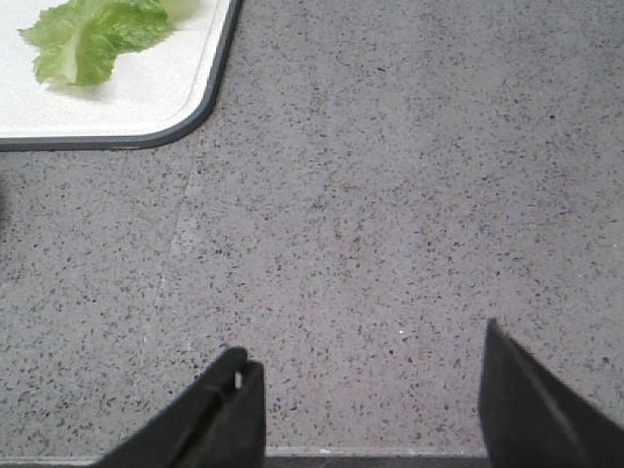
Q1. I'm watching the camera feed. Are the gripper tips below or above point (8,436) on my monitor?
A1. above

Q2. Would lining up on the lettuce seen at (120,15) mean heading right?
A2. nope

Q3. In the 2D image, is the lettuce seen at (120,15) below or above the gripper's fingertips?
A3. above

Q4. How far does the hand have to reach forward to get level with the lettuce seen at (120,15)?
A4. 14.6 inches

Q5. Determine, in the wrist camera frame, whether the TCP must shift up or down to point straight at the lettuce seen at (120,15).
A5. up

